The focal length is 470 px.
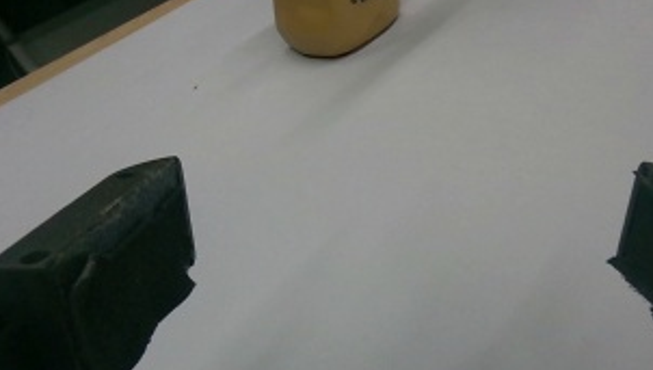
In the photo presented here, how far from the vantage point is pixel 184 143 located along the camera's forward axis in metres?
0.27

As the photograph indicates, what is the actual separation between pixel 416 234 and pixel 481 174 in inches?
1.65

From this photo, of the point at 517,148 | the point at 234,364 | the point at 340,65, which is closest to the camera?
the point at 234,364

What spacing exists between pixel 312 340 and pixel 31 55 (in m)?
1.68

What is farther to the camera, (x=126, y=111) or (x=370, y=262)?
(x=126, y=111)

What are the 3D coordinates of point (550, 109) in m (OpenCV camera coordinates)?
(0.106, -0.036, 0.213)

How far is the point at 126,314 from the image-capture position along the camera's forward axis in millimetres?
79

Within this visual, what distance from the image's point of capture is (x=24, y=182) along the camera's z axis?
11.16 inches

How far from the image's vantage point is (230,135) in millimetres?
265

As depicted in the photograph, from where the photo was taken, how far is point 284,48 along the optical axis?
32.9 centimetres

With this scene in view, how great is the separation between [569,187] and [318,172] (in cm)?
10.9

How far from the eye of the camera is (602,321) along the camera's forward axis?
0.440ft

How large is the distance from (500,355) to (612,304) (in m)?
0.04

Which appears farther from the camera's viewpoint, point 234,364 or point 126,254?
point 234,364

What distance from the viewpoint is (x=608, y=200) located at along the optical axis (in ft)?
0.55

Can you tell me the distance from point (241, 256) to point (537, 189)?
12.3cm

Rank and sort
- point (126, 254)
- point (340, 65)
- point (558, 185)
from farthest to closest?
point (340, 65)
point (558, 185)
point (126, 254)

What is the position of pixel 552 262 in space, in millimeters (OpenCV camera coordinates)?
(78, 27, 154)

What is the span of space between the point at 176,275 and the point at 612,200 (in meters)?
0.15

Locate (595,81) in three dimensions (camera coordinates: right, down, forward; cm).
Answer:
(13.2, -5.1, 21.9)

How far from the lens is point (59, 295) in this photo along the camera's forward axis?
67mm

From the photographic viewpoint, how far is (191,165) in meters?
0.25

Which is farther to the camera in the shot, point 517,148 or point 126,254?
point 517,148
